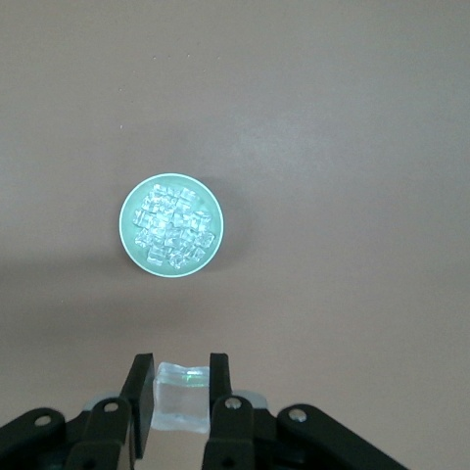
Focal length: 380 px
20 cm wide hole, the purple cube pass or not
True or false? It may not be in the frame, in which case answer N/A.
N/A

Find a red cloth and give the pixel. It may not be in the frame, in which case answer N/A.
N/A

